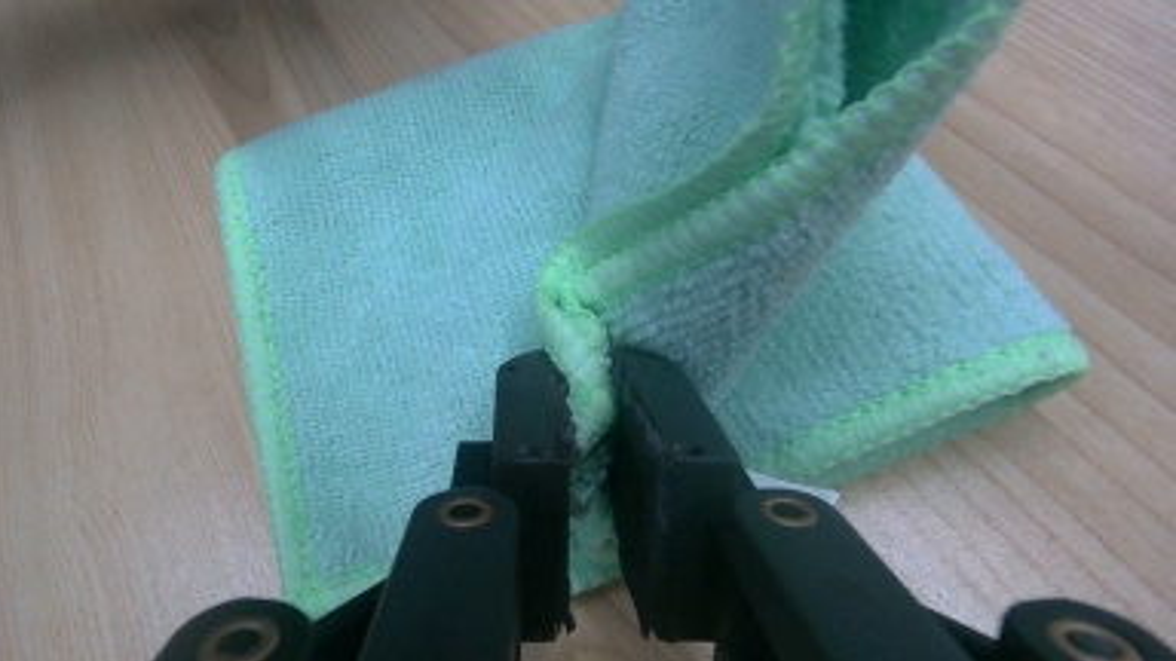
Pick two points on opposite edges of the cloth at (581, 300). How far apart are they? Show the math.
Actual size ≈ 13.6 cm
Endpoints: (247, 367), (971, 222)
Size in pixels = √((971 − 247)² + (367 − 222)²) = 738 px
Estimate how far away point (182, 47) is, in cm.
21.4
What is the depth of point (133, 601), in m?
0.13
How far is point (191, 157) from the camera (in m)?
0.19
